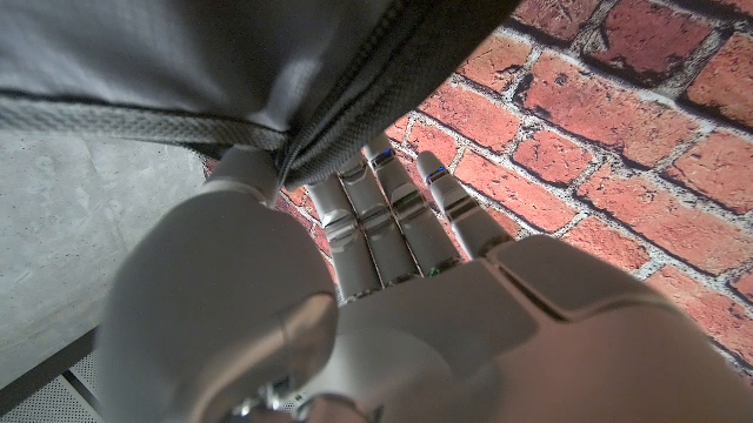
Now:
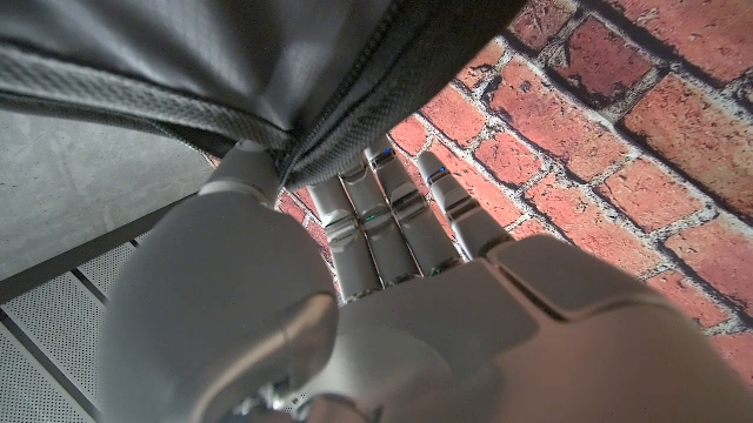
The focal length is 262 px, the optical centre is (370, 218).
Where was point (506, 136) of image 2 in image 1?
[546, 134]
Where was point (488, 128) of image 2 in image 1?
[525, 129]
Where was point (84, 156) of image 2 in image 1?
[134, 219]
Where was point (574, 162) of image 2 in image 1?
[632, 149]
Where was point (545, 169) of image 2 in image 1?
[597, 161]
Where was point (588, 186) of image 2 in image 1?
[654, 172]
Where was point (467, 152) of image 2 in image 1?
[504, 157]
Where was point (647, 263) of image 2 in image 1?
[748, 250]
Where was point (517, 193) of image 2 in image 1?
[567, 191]
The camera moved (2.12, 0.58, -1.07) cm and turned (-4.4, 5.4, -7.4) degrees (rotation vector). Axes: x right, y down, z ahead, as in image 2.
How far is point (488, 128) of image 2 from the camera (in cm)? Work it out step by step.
In image 1: (525, 129)
Lens distortion: small, but non-square pixels can throw off triangulation
Estimated depth: about 38.9 cm
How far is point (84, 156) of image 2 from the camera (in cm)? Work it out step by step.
In image 1: (134, 219)
Lens distortion: small
Without the rotation = (134, 219) rotated by (4.4, -5.4, 7.4) degrees = (86, 163)
Parallax in y = 163 - 156 = 7 px, too small to triangulate
Estimated depth: about 89.9 cm
